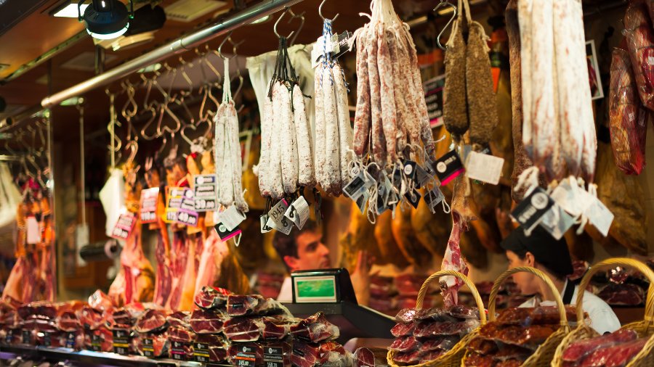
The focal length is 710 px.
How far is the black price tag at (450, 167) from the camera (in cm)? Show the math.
Opposite edges: (436, 174), (461, 159)
Real span ≈ 11.9 cm
Apparent span = √((461 − 436)² + (174 − 159)²) = 29 px
Distance from the camera = focal length × real span / apparent span = 710 × 11.9 / 29 = 291.3 cm
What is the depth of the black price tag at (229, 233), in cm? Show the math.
Opposite edges: (215, 230), (241, 230)
Real span ≈ 15.0 cm
Apparent span = 241 − 215 = 26 px
Distance from the camera = focal length × real span / apparent span = 710 × 15.0 / 26 = 409.6 cm
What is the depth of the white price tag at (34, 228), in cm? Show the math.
Opposite edges: (32, 216), (33, 244)
Real span ≈ 27.7 cm
Apparent span = √((33 − 32)² + (244 − 216)²) = 28 px
Distance from the camera = focal length × real span / apparent span = 710 × 27.7 / 28 = 702.4 cm
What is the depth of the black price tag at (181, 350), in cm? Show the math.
Opposite edges: (169, 351), (189, 351)
Real span ≈ 12.7 cm
Apparent span = 189 − 169 = 20 px
Distance from the camera = focal length × real span / apparent span = 710 × 12.7 / 20 = 450.9 cm
